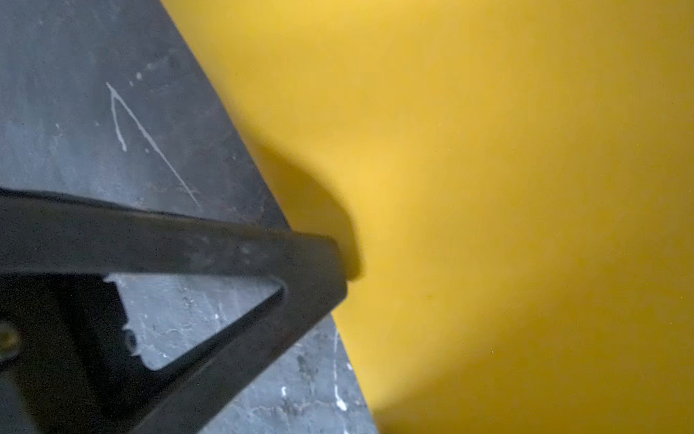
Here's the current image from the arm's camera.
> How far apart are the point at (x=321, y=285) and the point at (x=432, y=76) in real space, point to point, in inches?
My estimate is 1.9 inches.
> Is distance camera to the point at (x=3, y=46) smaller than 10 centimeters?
no
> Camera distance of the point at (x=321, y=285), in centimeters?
Around 8.2 centimeters.
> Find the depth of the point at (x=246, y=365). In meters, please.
0.076 meters or so.
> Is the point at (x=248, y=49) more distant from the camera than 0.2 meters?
no
